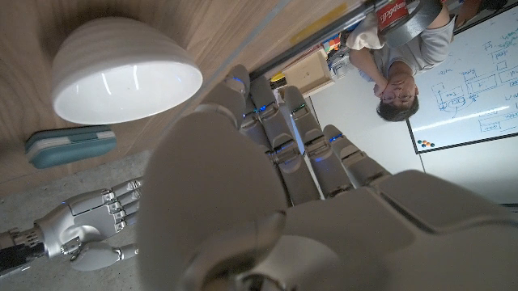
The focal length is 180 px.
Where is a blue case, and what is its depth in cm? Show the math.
Pixel: (70, 149)
Opposite edges: (67, 129), (74, 161)
Size in the image = √((74 - 67)² + (161 - 129)²) = 33 px
Actual size ≈ 5.8 cm
Distance = focal length · actual size / size in the image = 180 · 5.8 / 33 = 31.6 cm
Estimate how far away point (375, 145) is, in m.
2.010
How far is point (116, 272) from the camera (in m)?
0.734
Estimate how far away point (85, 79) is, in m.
0.135
